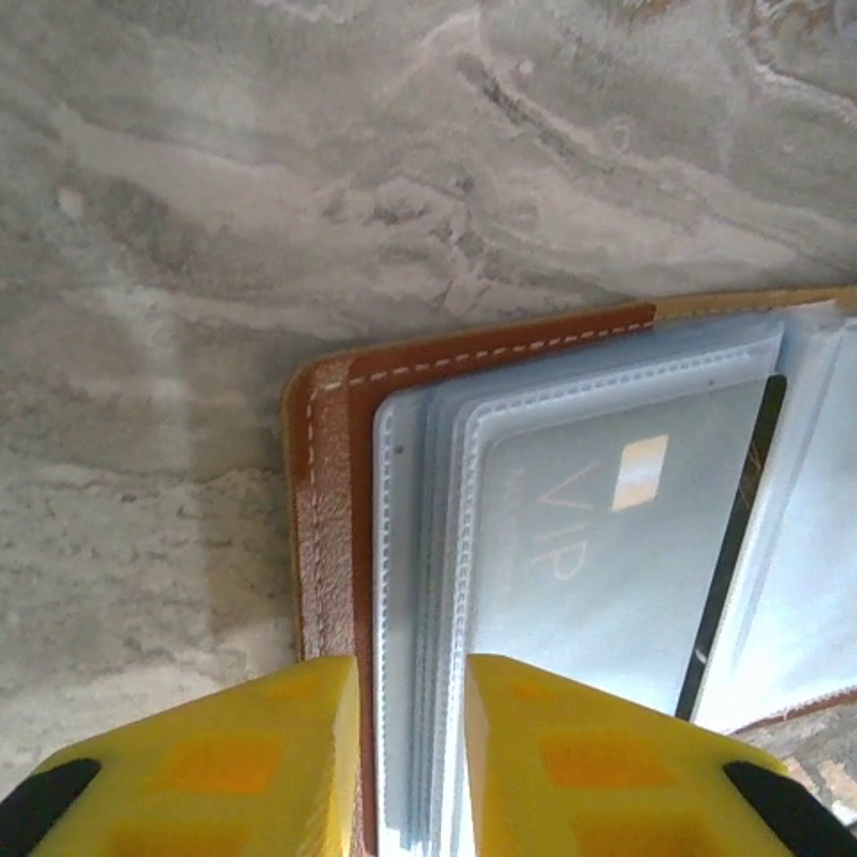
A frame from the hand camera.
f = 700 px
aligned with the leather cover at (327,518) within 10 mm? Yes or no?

No.

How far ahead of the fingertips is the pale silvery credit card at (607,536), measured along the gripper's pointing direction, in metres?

0.018 m from the fingertips.

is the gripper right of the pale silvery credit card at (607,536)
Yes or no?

No.

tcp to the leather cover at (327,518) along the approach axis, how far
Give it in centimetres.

Something like 0.6 cm.

